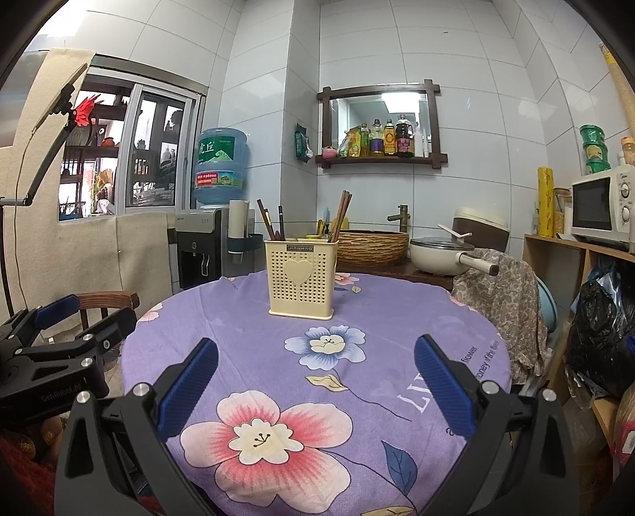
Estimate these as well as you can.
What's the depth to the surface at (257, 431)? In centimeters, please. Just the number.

19.3

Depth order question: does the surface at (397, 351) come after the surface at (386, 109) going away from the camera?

No

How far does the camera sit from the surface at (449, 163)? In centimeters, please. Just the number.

110.5

